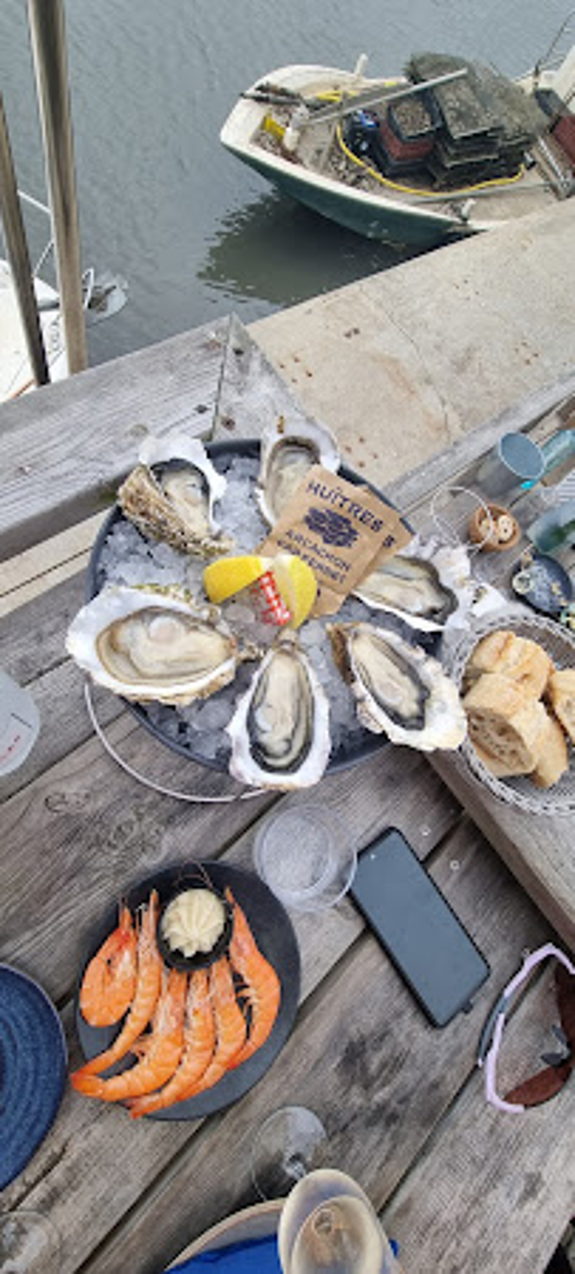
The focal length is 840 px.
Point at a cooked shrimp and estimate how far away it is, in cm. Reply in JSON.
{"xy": [140, 997], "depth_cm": 64.2}
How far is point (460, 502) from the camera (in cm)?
98.5
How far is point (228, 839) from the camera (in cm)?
75.1
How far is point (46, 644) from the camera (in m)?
0.780
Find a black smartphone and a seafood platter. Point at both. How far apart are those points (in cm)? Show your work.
Black smartphone: pixel (417, 927), depth ≈ 75.6 cm
Seafood platter: pixel (236, 644), depth ≈ 64.8 cm
Difference in the image plane ≈ 29.8 cm
Depth difference = 75.6 - 64.8 = 10.8 cm
Total distance = √(difference in the image plane² + depth difference²) = √(29.8² + 10.8²) = 31.7 cm
